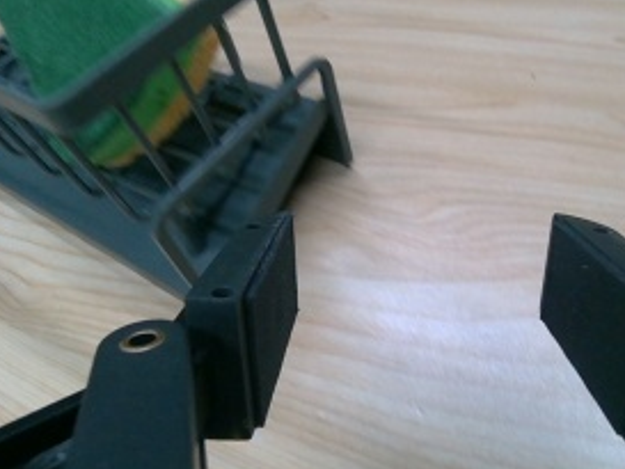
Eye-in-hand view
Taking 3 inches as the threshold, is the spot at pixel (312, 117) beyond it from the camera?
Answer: yes
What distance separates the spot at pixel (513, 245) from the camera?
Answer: around 7.2 inches
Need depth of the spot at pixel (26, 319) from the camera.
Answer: around 9.0 inches
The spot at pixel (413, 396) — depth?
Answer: around 6.3 inches
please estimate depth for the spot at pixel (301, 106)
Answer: around 8.1 inches
